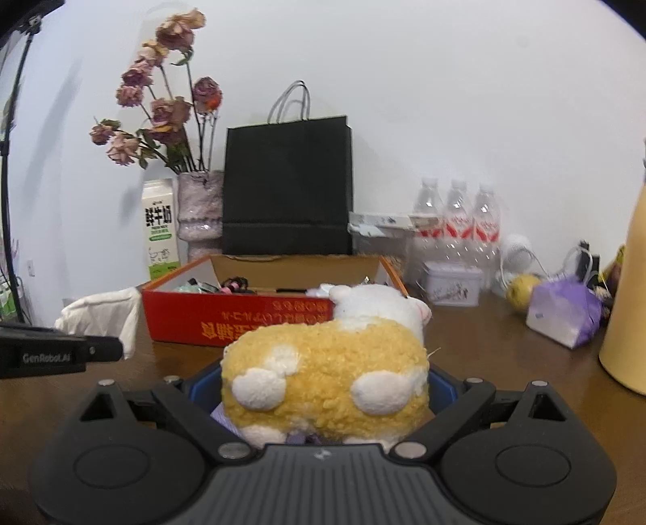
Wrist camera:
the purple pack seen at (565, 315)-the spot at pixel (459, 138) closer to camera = The purple pack seen at (565, 315)
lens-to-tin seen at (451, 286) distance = 19.1 inches
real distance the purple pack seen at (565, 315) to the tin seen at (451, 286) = 8.2 inches
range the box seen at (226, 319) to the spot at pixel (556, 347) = 17.5 inches
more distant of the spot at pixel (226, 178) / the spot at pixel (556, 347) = The spot at pixel (226, 178)
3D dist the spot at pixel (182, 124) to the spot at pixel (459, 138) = 22.0 inches
